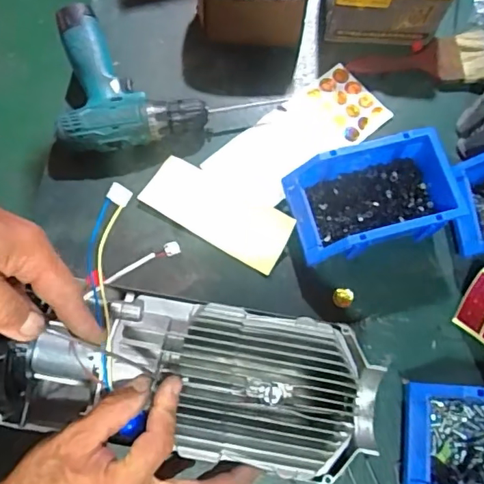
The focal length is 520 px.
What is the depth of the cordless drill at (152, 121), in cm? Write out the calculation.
Edges: (64, 6), (277, 104)
True span ≈ 30.3 cm
Apparent span = √((277 - 64)² + (104 - 6)²) = 234 px
Distance from the camera = focal length × true span / apparent span = 520 × 30.3 / 234 = 67.3 cm
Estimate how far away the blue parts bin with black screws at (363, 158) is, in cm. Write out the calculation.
Edges: (293, 216), (453, 174)
True span ≈ 19.5 cm
Apparent span = √((453 - 293)² + (216 - 174)²) = 165 px
Distance from the camera = focal length × true span / apparent span = 520 × 19.5 / 165 = 61.5 cm
